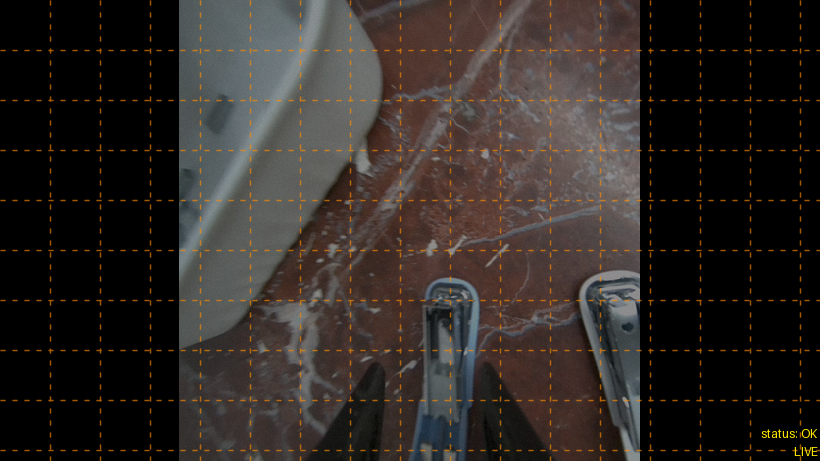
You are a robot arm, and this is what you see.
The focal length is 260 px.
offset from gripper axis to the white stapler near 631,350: 78 mm to the right, then 3 mm up.
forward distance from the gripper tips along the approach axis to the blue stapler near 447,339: 26 mm.
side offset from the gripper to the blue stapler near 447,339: 9 mm to the right.
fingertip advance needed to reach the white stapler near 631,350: 7 mm.
